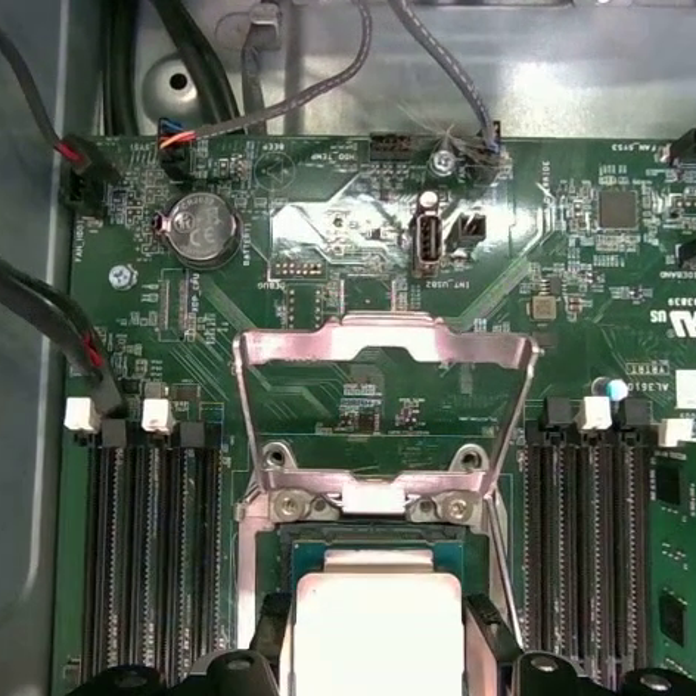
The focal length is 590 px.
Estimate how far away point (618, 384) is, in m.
0.16
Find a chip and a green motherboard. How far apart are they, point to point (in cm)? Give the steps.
Chip: pixel (617, 202), depth ~ 17.2 cm
Green motherboard: pixel (653, 276), depth ~ 17.1 cm
Difference across the image ~ 2.4 cm
Depth difference = 17.2 - 17.1 = 0.1 cm
Total distance = sqrt(difference across the image**2 + depth difference**2) = sqrt(2.4**2 + 0.1**2) = 2.4 cm
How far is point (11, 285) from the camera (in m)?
0.11
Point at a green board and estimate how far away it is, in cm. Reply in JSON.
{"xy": [574, 269], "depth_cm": 17.2}
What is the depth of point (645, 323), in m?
0.17
